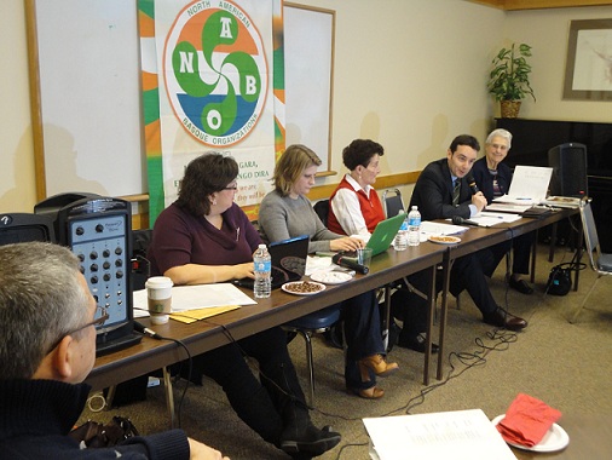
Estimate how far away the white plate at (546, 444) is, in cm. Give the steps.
Endpoints: (492, 424), (569, 437)
True span ≈ 16.9 cm
Span in pixels = sqrt((569 - 492)^2 + (437 - 424)^2) = 78 px
Focal length ≈ 630 px
Depth = focal length * true span / span in pixels = 630 * 16.9 / 78 = 136.5 cm
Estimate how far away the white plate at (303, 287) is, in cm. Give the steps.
Endpoints: (280, 288), (326, 287)
True span ≈ 16.8 cm
Span in pixels = sqrt((326 - 280)^2 + (288 - 287)^2) = 46 px
Depth = focal length * true span / span in pixels = 630 * 16.8 / 46 = 230.1 cm
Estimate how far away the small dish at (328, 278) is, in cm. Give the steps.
Endpoints: (309, 277), (352, 278)
True span ≈ 17.0 cm
Span in pixels = sqrt((352 - 309)^2 + (278 - 277)^2) = 43 px
Depth = focal length * true span / span in pixels = 630 * 17.0 / 43 = 249.1 cm
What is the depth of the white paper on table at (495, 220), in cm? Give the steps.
Endpoints: (469, 218), (521, 218)
True span ≈ 31.8 cm
Span in pixels = 521 - 469 = 52 px
Depth = focal length * true span / span in pixels = 630 * 31.8 / 52 = 385.3 cm
